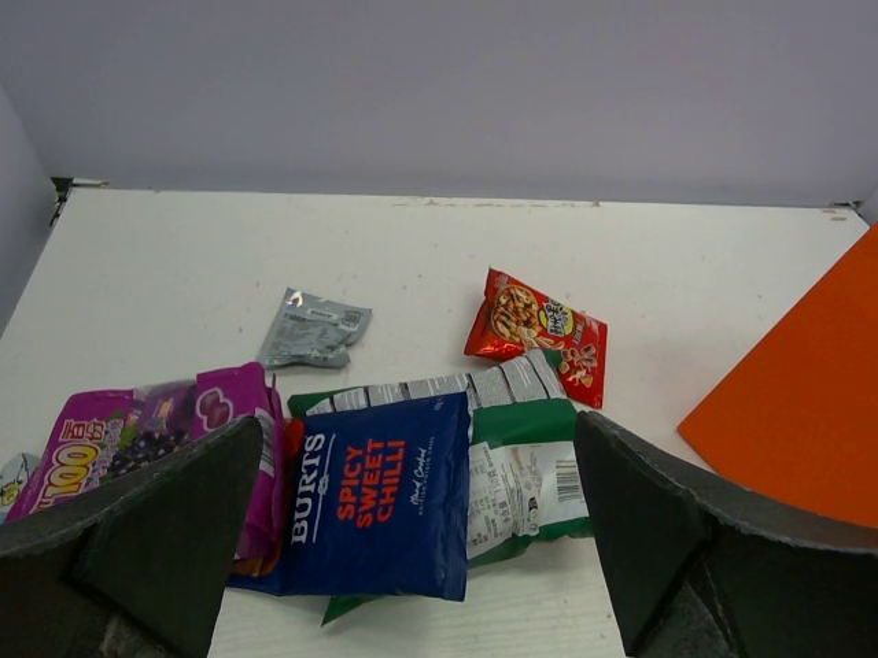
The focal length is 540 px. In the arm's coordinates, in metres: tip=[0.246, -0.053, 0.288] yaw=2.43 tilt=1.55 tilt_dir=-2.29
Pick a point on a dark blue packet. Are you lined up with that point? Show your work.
Dark blue packet: at (369, 501)
Spot straight below the gripper: (378, 640)
Gap right in the image ~ -0.013 m
Gap up in the image ~ 0.068 m
Image right, in the arm's axes = (cos(yaw), sin(yaw)) = (cos(2.43), sin(2.43)) = (-0.757, 0.653)
Image up, in the arm's axes = (-sin(yaw), cos(yaw)) = (-0.653, -0.757)
Move = gap right * image right + gap up * image up = -0.013 * (-0.757, 0.653) + 0.068 * (-0.653, -0.757) = (-0.035, -0.060) m
Goal = tip + move = (0.246, -0.053) + (-0.035, -0.060) = (0.211, -0.113) m
Length of the move = sqrt((-0.035)**2 + (-0.060)**2) = 0.069 m
Lined up (within 0.02 m)? 0.069 >= 0.02, so no
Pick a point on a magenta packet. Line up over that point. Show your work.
Magenta packet: at (139, 440)
Spot straight below the gripper: (378, 640)
Gap right in the image ~ -0.175 m
Gap up in the image ~ 0.107 m
Image right, in the arm's axes = (cos(yaw), sin(yaw)) = (cos(2.43), sin(2.43)) = (-0.757, 0.653)
Image up, in the arm's axes = (-sin(yaw), cos(yaw)) = (-0.653, -0.757)
Move = gap right * image right + gap up * image up = -0.175 * (-0.757, 0.653) + 0.107 * (-0.653, -0.757) = (0.063, -0.195) m
Goal = tip + move = (0.246, -0.053) + (0.063, -0.195) = (0.309, -0.248) m
Length of the move = sqrt(0.063**2 + (-0.195)**2) = 0.205 m
Lined up before moving (within 0.02 m)? 0.205 >= 0.02, so no
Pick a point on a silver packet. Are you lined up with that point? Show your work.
Silver packet: at (317, 329)
Spot straight below the gripper: (378, 640)
Gap right in the image ~ -0.077 m
Gap up in the image ~ 0.260 m
Image right, in the arm's axes = (cos(yaw), sin(yaw)) = (cos(2.43), sin(2.43)) = (-0.757, 0.653)
Image up, in the arm's axes = (-sin(yaw), cos(yaw)) = (-0.653, -0.757)
Move = gap right * image right + gap up * image up = -0.077 * (-0.757, 0.653) + 0.260 * (-0.653, -0.757) = (-0.111, -0.247) m
Goal = tip + move = (0.246, -0.053) + (-0.111, -0.247) = (0.135, -0.300) m
Length of the move = sqrt((-0.111)**2 + (-0.247)**2) = 0.271 m
Lined up (within 0.02 m)? 0.271 >= 0.02, so no
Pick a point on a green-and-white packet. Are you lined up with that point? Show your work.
Green-and-white packet: at (528, 466)
Spot straight below the gripper: (378, 640)
Gap right in the image ~ 0.100 m
Gap up in the image ~ 0.102 m
Image right, in the arm's axes = (cos(yaw), sin(yaw)) = (cos(2.43), sin(2.43)) = (-0.757, 0.653)
Image up, in the arm's axes = (-sin(yaw), cos(yaw)) = (-0.653, -0.757)
Move = gap right * image right + gap up * image up = 0.100 * (-0.757, 0.653) + 0.102 * (-0.653, -0.757) = (-0.142, -0.012) m
Goal = tip + move = (0.246, -0.053) + (-0.142, -0.012) = (0.104, -0.065) m
Length of the move = sqrt((-0.142)**2 + (-0.012)**2) = 0.143 m
Lined up (within 0.02 m)? 0.143 >= 0.02, so no
